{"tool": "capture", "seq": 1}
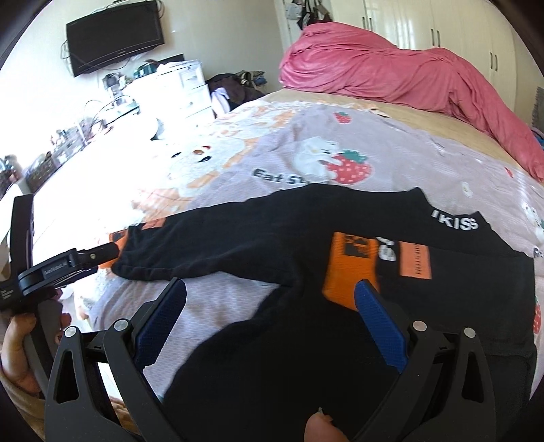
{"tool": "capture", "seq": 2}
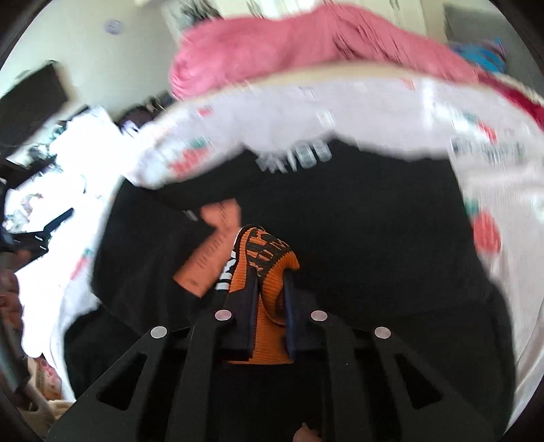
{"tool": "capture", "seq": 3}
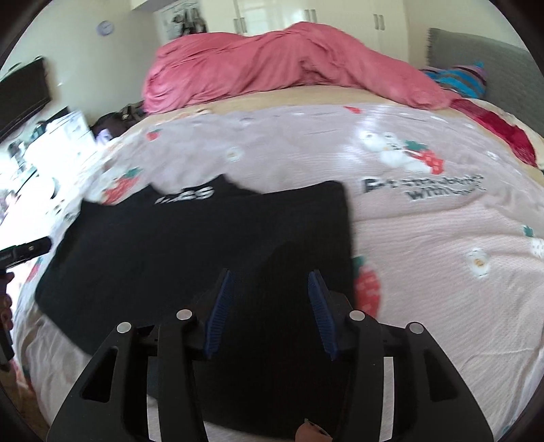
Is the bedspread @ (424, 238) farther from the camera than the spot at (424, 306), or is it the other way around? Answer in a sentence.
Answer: In this photo, of the bedspread @ (424, 238) and the spot at (424, 306), the more distant one is the bedspread @ (424, 238).
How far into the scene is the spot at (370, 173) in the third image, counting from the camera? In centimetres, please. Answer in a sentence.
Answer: Measured from the camera, the spot at (370, 173) in the third image is 24.8 cm away.
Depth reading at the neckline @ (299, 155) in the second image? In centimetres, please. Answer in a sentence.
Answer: The distance between the camera and the neckline @ (299, 155) in the second image comes out to 24.8 cm.
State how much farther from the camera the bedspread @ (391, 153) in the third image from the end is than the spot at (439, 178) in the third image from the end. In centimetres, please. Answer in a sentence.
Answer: Relative to the camera, the bedspread @ (391, 153) in the third image from the end is deeper than the spot at (439, 178) in the third image from the end by 7.5 cm.
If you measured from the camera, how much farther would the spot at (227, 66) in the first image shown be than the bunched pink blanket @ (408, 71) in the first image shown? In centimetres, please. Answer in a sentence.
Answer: The depth of the spot at (227, 66) in the first image shown minus the depth of the bunched pink blanket @ (408, 71) in the first image shown comes out to 109.3 cm.
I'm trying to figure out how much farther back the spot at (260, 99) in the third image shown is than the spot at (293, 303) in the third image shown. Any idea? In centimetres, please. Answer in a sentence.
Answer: Along the optical axis, the spot at (260, 99) in the third image shown is offset behind the spot at (293, 303) in the third image shown by 58.9 cm.
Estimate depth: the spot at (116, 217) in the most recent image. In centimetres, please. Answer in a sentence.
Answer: The spot at (116, 217) in the most recent image has a depth from the camera of 25.4 cm.
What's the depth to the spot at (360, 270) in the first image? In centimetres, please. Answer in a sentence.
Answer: From where the picture was taken, the spot at (360, 270) in the first image is about 19.7 cm away.
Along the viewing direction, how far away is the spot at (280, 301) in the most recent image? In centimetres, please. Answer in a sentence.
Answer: The camera sees the spot at (280, 301) in the most recent image at a depth of 13.7 cm.
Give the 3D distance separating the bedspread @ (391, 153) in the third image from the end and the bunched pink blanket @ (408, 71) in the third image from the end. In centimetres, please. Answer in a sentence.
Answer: From the bedspread @ (391, 153) in the third image from the end to the bunched pink blanket @ (408, 71) in the third image from the end it is 72.9 cm.
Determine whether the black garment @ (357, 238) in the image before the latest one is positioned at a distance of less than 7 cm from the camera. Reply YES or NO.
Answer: NO
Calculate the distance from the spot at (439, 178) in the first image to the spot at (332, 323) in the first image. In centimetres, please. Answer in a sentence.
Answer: Taking depth into account, the spot at (439, 178) in the first image and the spot at (332, 323) in the first image are 34.9 cm apart.
